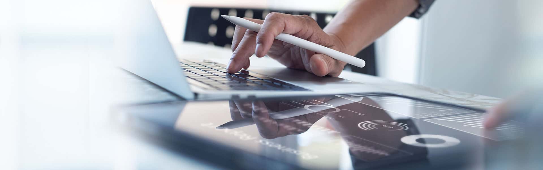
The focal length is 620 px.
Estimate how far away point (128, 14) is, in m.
0.555
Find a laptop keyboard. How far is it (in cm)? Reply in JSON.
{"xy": [229, 80], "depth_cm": 61.8}
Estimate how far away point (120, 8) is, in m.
0.553
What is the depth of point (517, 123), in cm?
48.5
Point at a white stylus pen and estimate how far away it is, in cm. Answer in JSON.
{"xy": [299, 42], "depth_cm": 66.7}
